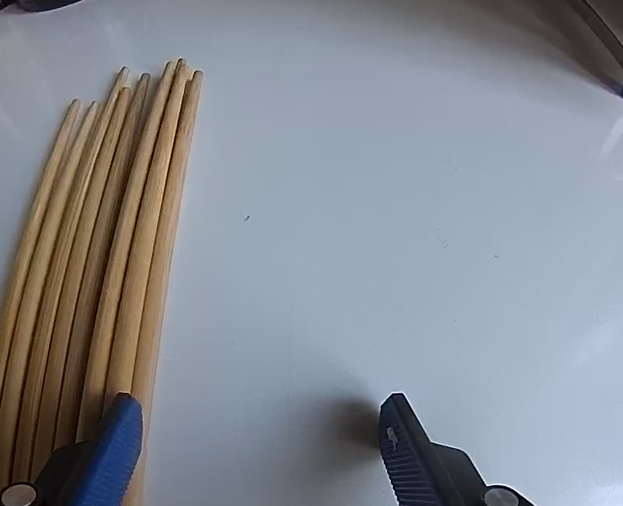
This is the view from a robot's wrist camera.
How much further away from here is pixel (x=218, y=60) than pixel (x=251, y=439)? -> Approx. 9.0 cm.
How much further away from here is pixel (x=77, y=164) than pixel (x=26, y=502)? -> Approx. 11.0 cm.
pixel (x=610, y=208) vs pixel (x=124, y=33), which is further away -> Pixel (x=124, y=33).
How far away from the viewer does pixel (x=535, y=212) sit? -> Approx. 16.2 cm.
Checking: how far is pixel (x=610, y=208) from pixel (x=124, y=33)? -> Approx. 25.8 cm.
